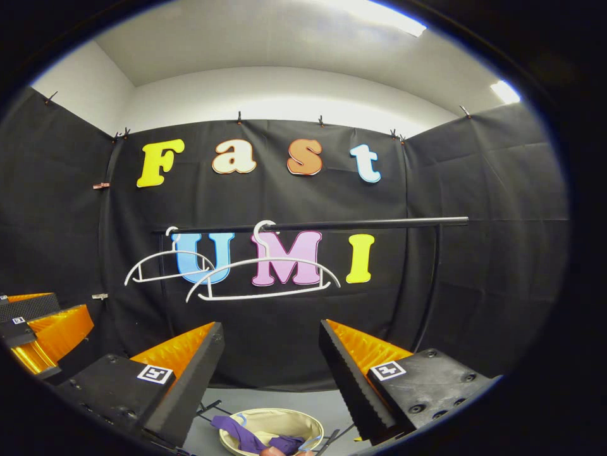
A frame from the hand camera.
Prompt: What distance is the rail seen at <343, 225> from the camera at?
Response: about 353 mm

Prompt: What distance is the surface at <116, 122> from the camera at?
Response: about 844 mm

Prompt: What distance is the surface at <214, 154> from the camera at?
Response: about 913 mm

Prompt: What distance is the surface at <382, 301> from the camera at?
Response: about 1079 mm

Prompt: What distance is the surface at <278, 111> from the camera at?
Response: about 1111 mm

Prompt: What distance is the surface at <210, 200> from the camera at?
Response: about 889 mm

